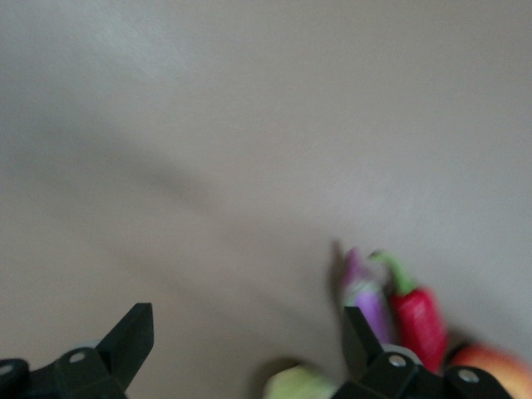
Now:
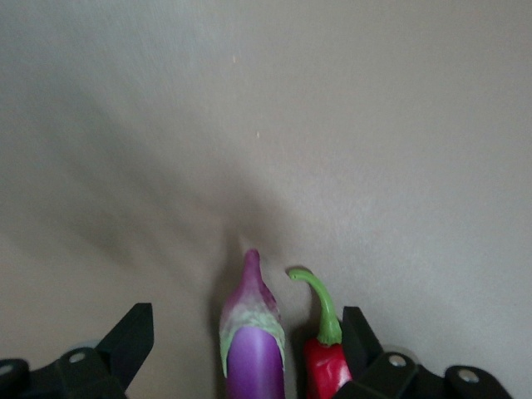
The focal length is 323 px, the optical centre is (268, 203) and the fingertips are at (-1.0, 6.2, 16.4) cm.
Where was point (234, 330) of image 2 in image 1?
[351, 297]
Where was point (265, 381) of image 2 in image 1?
[375, 321]
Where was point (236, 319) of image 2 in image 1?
[352, 291]
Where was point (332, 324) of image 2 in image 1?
[404, 281]
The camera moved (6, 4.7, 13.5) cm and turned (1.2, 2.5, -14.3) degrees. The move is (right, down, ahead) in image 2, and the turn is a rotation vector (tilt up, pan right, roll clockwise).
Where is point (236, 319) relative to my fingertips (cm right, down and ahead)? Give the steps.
In image 1: (352, 291)
Lens distortion: small
Corrected for the turn = (352, 291) rotated by (-1.2, -2.5, 14.3) degrees = (313, 314)
Disparity in x = 313 - 236 = 77 px
Pixels from centre = 313 - 268 = 45 px
Depth = (focal length * move right - pixels from centre * move ahead) / disparity = (323 * 6 - 45 * 13.5) / 77 = (1938 - 607.5) / 77 = 1330.5 / 77 = 17.3 cm
Right of the camera = (x - centre x) * depth / focal length = (236 - 268) * 17.3 / 323 = -1.7 cm
Down from the camera = (y - centre y) * depth / focal length = (319 - 203) * 17.3 / 323 = 6.2 cm
Offset = (right, down, depth) - fingertips = (-1.7, 6.2, 17.3) - (-1.0, 6.2, 16.4) = (-0.7, 0.0, 0.9) cm
Between the fingers? maybe
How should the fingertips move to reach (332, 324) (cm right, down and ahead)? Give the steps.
In image 1: (404, 281)
Lens distortion: small
Corrected for the turn = (404, 281) rotated by (-1.2, -2.5, 14.3) degrees = (365, 316)
Disparity in x = 365 - 332 = 33 px
Pixels from centre = 365 - 268 = 97 px
Depth = (focal length * move right - pixels from centre * move ahead) / disparity = (323 * 6 - 97 * 13.5) / 33 = (1938 - 1309.5) / 33 = 628.5 / 33 = 19.0 cm
Right of the camera = (x - centre x) * depth / focal length = (332 - 268) * 19.0 / 323 = 3.8 cm
Down from the camera = (y - centre y) * depth / focal length = (324 - 203) * 19.0 / 323 = 7.1 cm
Offset = (right, down, depth) - fingertips = (3.8, 7.1, 19.0) - (-1.0, 6.2, 16.4) = (4.8, 0.9, 2.6) cm
Between the fingers? no
